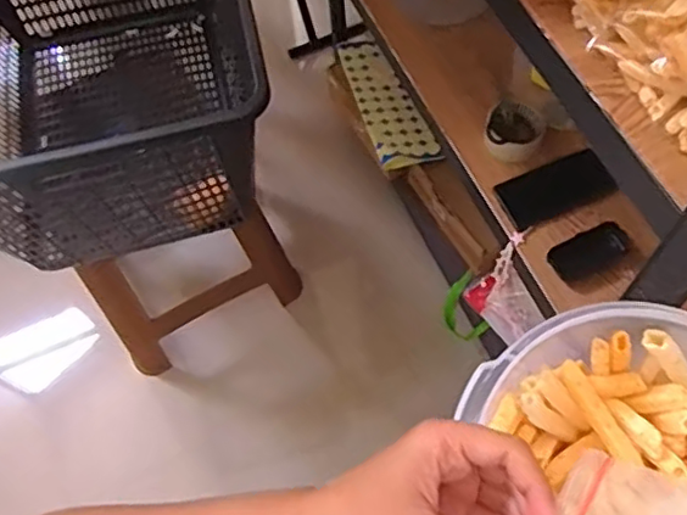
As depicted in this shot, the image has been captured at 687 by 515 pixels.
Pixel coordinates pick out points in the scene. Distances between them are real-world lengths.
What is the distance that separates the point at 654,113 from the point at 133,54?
3.048 ft

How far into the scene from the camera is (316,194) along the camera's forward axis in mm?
2188

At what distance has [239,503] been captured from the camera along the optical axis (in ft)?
1.16

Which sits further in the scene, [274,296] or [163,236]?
[274,296]

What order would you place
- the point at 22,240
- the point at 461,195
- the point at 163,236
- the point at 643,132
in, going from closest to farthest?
the point at 643,132 → the point at 22,240 → the point at 163,236 → the point at 461,195

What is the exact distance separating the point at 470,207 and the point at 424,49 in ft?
1.04

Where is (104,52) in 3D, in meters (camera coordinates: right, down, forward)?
(-0.422, -0.363, 1.235)

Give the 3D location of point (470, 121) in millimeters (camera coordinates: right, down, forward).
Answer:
(204, -218, 1088)

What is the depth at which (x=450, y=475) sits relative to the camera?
0.31 meters

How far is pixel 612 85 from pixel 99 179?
1.783ft

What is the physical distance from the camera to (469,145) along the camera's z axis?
107.6cm

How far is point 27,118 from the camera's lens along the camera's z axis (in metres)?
1.16

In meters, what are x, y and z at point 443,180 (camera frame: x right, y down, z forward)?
(0.199, -0.152, 1.350)

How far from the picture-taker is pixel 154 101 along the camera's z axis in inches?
46.31

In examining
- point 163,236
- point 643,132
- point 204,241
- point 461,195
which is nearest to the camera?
point 643,132

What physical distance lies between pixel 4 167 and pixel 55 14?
2.003ft

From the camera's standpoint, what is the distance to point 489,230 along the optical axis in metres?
1.30

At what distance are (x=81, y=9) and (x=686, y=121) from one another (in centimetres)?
102.4

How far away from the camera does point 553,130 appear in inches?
40.18

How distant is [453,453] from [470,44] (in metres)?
0.93

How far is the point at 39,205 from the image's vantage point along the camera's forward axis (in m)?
0.80

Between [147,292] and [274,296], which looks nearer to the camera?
[274,296]
